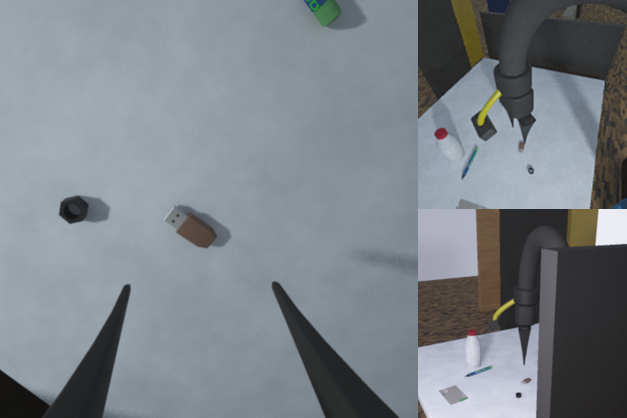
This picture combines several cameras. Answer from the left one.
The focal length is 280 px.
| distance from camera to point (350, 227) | 211 millimetres |
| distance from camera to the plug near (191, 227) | 191 millimetres |
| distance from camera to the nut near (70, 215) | 182 millimetres |
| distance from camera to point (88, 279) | 207 millimetres |
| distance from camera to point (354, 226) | 211 millimetres |
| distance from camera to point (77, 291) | 209 millimetres |
